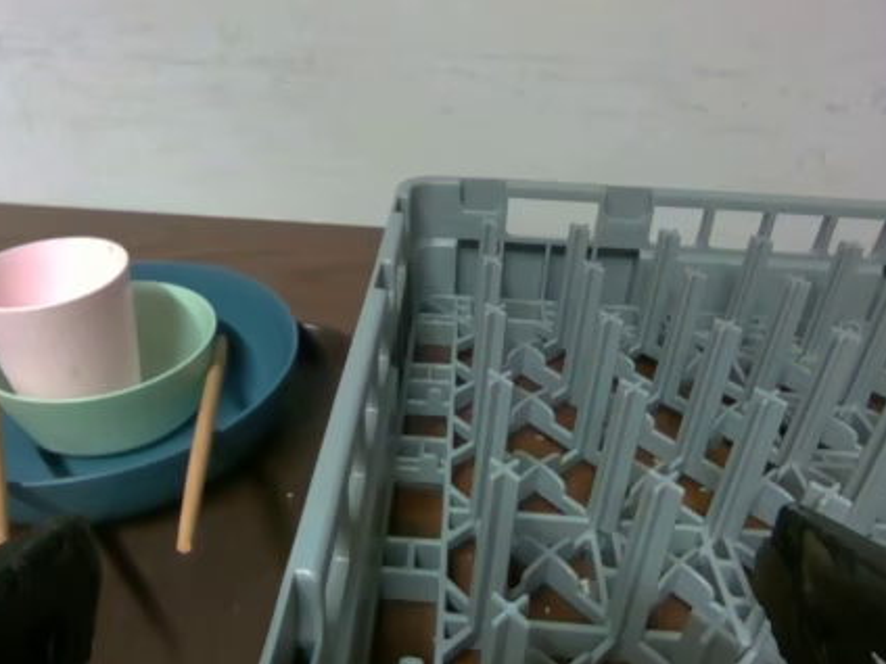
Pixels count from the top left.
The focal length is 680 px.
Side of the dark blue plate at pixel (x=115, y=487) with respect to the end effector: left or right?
Pretty sure it's left.
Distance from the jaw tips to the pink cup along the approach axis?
About 8.1 inches along the axis.
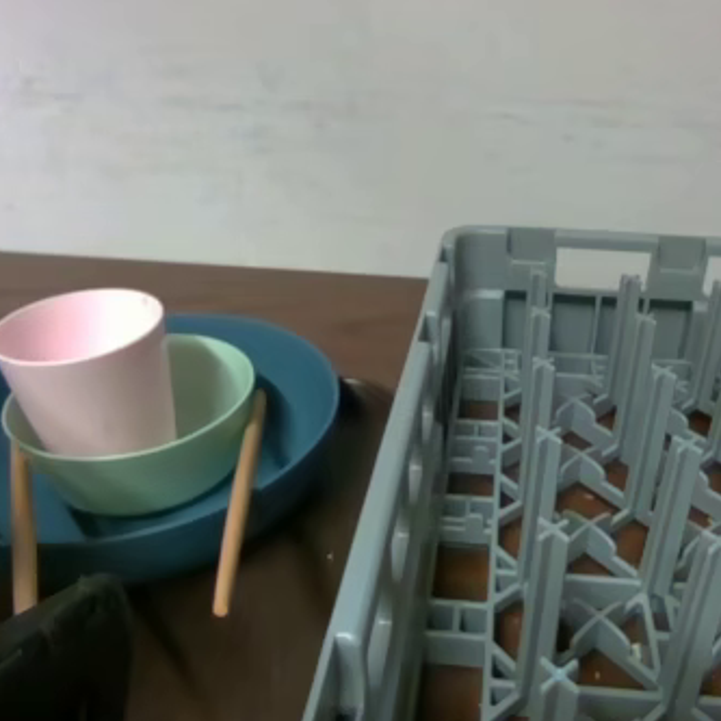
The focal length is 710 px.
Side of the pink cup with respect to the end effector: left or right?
Pretty sure it's left.
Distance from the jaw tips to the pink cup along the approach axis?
About 7.9 inches along the axis.
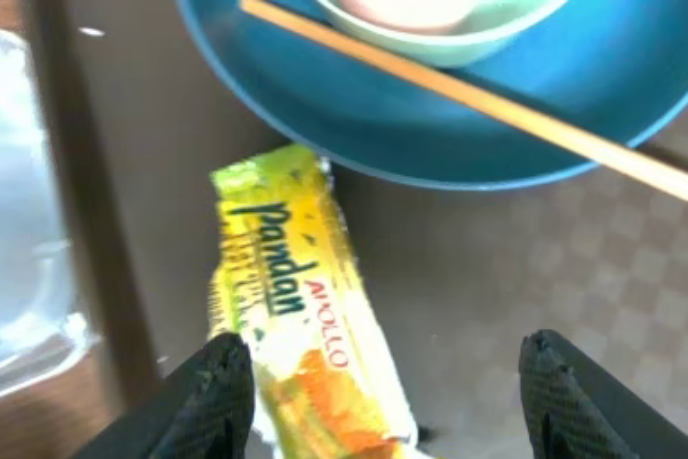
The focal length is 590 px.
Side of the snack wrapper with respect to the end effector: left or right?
Pretty sure it's left.
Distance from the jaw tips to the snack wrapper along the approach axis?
About 2.5 inches along the axis.
